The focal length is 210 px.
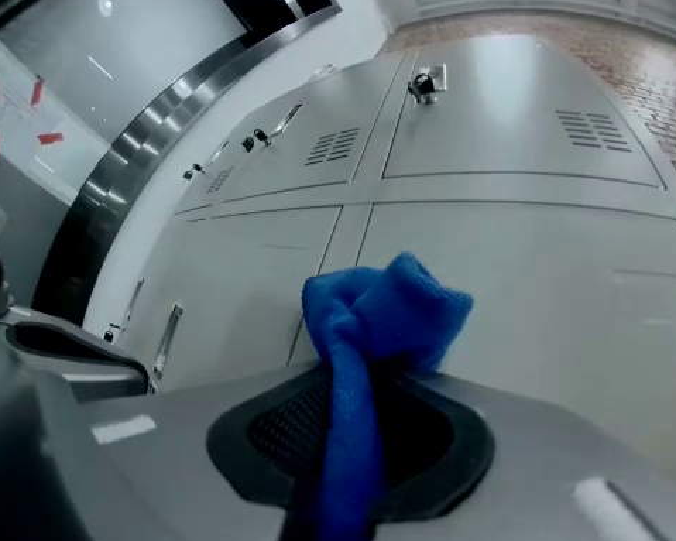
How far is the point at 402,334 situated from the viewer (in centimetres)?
9.1

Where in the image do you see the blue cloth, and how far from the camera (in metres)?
(377, 317), 0.096 metres

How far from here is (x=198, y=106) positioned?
0.53 meters

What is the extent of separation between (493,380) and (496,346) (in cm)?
1.8

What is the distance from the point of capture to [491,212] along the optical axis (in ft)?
0.40

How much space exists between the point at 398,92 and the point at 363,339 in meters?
0.33

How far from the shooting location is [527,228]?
0.11 metres

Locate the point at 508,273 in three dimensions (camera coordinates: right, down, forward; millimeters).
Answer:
(101, 3, 104)

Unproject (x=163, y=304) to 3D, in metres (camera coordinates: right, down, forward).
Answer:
(-0.291, 0.060, 0.306)

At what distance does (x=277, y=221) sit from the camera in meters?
0.23

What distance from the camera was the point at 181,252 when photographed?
13.60 inches

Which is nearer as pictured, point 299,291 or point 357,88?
point 299,291

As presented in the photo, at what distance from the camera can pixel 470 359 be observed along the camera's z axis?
0.10 meters

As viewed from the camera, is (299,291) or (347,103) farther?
(347,103)

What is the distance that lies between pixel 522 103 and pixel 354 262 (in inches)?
9.80

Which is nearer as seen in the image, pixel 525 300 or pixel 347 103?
pixel 525 300

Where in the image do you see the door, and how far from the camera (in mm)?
(539, 274), 94 mm

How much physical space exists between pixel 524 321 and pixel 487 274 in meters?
0.03

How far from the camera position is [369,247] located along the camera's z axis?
160 millimetres
